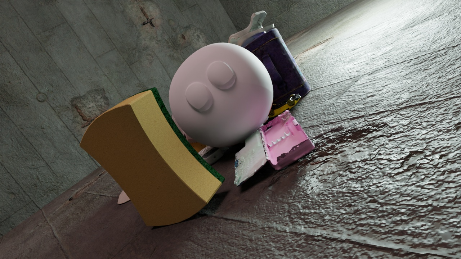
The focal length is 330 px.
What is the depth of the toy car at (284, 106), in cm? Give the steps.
Opposite edges: (269, 114), (301, 96)
Real span across the view: about 9.9 cm
Span in pixels = sqrt((301 - 269)^2 + (114 - 96)^2) = 37 px
Distance = focal length * real span / span in pixels = 330 * 9.9 / 37 = 88.3 cm
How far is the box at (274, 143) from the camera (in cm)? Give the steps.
Opposite edges: (234, 183), (307, 135)
Real span across the view: about 18.0 cm
Span in pixels = sqrt((307 - 234)^2 + (183 - 135)^2) = 87 px
Distance = focal length * real span / span in pixels = 330 * 18.0 / 87 = 68.3 cm
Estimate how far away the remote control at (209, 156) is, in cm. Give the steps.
Opposite edges: (205, 161), (221, 148)
Real span across the view: about 5.6 cm
Span in pixels = sqrt((221 - 205)^2 + (161 - 148)^2) = 21 px
Distance = focal length * real span / span in pixels = 330 * 5.6 / 21 = 88.0 cm
